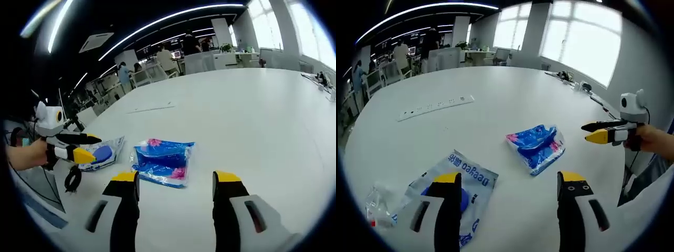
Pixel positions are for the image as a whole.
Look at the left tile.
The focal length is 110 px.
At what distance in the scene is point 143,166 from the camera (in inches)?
9.10

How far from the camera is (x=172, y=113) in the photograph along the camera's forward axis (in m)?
0.413

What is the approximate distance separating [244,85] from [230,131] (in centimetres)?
34.5

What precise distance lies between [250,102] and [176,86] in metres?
0.491

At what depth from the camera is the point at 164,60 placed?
2644 millimetres

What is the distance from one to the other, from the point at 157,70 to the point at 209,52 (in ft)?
4.263

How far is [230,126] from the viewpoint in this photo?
0.849 ft

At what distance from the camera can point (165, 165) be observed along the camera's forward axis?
21.8 centimetres

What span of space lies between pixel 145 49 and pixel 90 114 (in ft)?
8.673

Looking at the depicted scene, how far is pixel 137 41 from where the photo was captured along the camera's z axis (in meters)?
4.591

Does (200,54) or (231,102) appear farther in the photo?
(200,54)

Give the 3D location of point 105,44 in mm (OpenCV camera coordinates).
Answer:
(-2593, -2991, 2837)

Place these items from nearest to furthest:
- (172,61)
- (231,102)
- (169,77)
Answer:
1. (231,102)
2. (169,77)
3. (172,61)

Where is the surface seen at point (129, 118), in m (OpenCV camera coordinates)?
(-0.216, -0.023, 0.513)

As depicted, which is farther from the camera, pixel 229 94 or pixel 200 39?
pixel 200 39

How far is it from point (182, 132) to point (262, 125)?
0.732ft

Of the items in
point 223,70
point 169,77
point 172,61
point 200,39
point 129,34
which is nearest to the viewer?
point 223,70

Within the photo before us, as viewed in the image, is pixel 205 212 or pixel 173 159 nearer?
pixel 205 212

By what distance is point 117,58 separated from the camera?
469.7cm

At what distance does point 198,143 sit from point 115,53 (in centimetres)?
653.3

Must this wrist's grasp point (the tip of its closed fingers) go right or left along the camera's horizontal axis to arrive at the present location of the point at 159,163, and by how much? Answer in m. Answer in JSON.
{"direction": "left", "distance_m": 0.043}

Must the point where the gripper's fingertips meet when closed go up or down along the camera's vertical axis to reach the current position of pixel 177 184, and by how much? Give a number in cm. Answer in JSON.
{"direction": "down", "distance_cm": 5.6}

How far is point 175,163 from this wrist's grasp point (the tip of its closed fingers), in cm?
8.4

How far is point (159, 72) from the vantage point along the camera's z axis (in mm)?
2190

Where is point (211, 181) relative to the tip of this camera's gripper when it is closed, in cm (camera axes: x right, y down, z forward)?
(5.4, 4.8, 3.7)

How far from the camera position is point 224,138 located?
0.235m

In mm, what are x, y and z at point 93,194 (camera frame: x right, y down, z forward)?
(-214, 192, 188)
